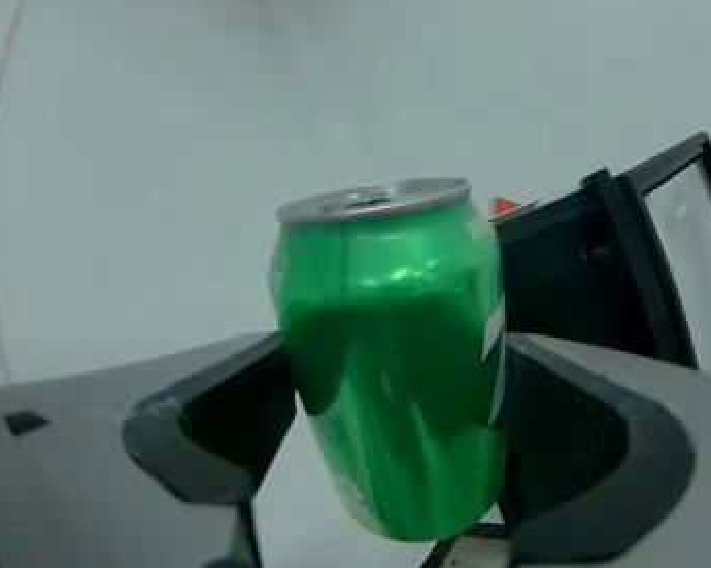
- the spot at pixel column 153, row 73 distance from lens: 66.0 cm
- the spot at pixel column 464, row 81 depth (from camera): 69.8 cm
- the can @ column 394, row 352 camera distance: 8.5 cm
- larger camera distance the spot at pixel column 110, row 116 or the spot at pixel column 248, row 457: the spot at pixel column 110, row 116
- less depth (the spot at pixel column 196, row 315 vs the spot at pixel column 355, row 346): the spot at pixel column 355, row 346
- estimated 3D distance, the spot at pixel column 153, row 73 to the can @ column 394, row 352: 99.0 cm
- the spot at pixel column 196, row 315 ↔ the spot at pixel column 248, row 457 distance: 66.9 cm
